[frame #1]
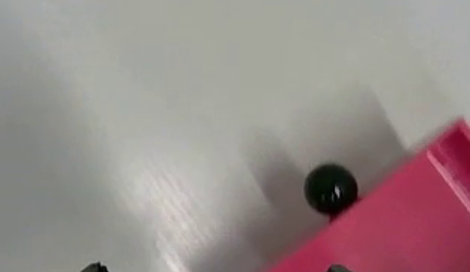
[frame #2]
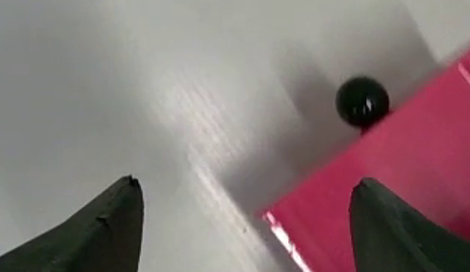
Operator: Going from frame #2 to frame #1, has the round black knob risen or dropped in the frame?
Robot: Dropped.
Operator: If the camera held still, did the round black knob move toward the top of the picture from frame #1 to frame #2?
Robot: Yes.
